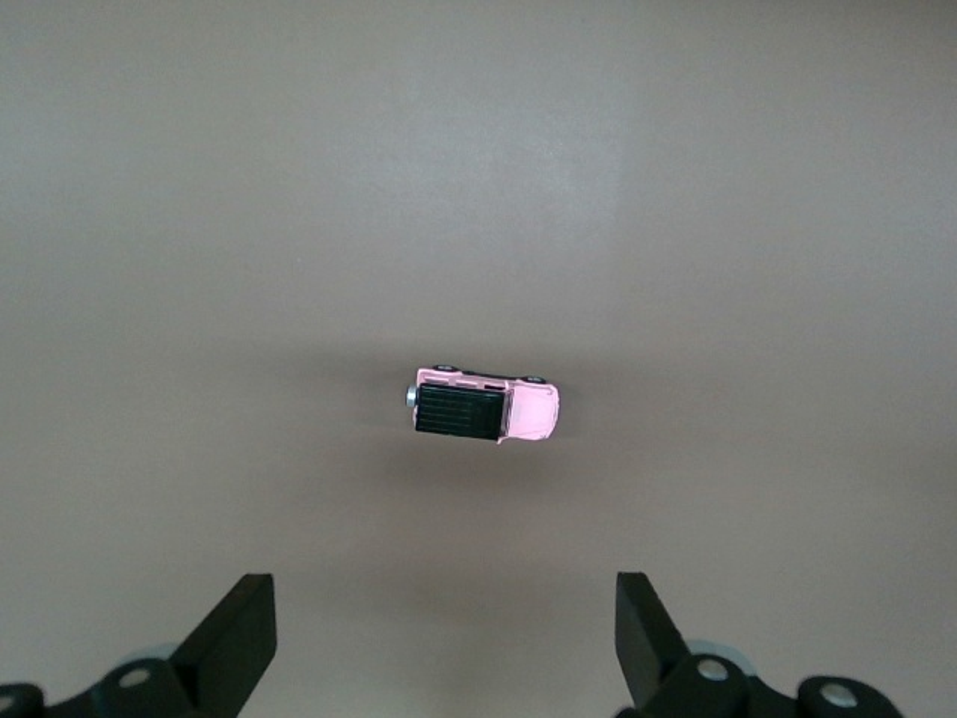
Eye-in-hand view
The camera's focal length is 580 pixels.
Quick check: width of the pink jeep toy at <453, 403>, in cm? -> Somewhere near 5.5 centimetres.
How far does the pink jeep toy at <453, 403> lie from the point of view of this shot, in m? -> It's 0.479 metres away.
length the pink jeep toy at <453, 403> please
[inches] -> It's 5.1 inches long.
